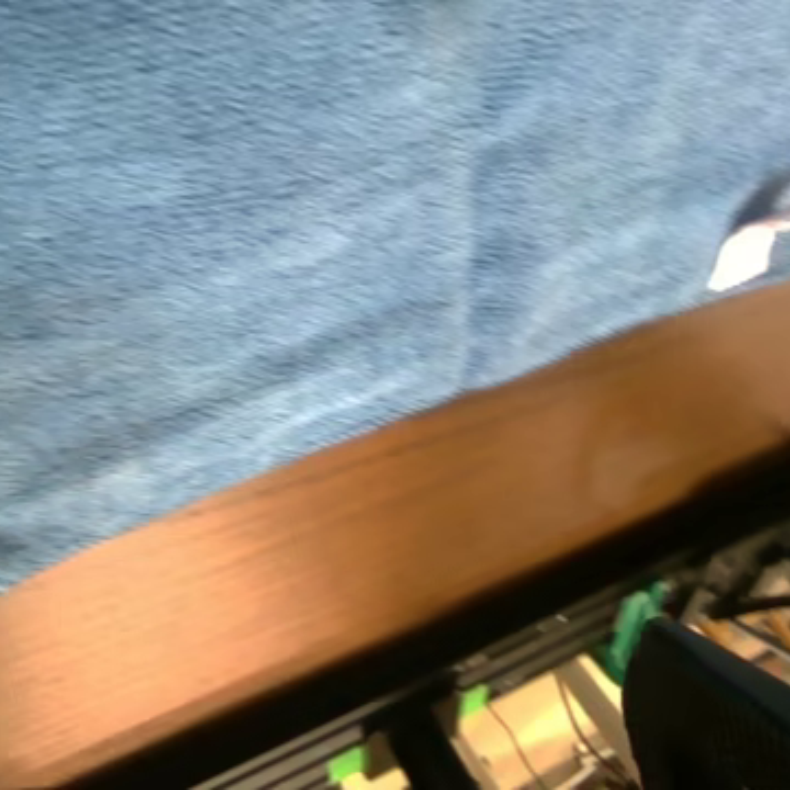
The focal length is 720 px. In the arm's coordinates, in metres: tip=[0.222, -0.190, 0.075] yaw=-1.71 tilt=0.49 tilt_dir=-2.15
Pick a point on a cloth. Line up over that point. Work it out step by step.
Cloth: at (117, 242)
Spot straight below the gripper: (122, 331)
Error right in the picture: about 0.001 m
Error up in the picture: about 0.021 m
Picture right, in the arm's axes = (cos(yaw), sin(yaw)) = (cos(-1.71), sin(-1.71)) = (-0.139, -0.990)
Picture up, in the arm's axes = (-sin(yaw), cos(yaw)) = (0.990, -0.139)
Move = error right * picture right + error up * picture up = 0.001 * (-0.139, -0.990) + 0.021 * (0.990, -0.139) = (0.021, -0.004) m
Goal = tip + move = (0.222, -0.190) + (0.021, -0.004) = (0.243, -0.194) m
Distance to move = sqrt(0.021^2 + (-0.004)^2) = 0.021 m
Already lined up (within 0.02 m)? 0.021 >= 0.02, so no
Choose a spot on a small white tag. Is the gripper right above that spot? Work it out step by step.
Small white tag: at (745, 253)
Spot straight below the gripper: (122, 331)
Error right in the picture: about 0.205 m
Error up in the picture: about -0.020 m (as if seen from straight overhead; perspective puts the point's pixel above the landing spot)
Picture right, in the arm's axes = (cos(yaw), sin(yaw)) = (cos(-1.71), sin(-1.71)) = (-0.139, -0.990)
Picture up, in the arm's axes = (-sin(yaw), cos(yaw)) = (0.990, -0.139)
Move = error right * picture right + error up * picture up = 0.205 * (-0.139, -0.990) + (-0.020) * (0.990, -0.139) = (-0.048, -0.200) m
Goal = tip + move = (0.222, -0.190) + (-0.048, -0.200) = (0.174, -0.390) m
Distance to move = sqrt((-0.048)^2 + (-0.200)^2) = 0.206 m
Lined up (within 0.02 m)? 0.206 >= 0.02, so no
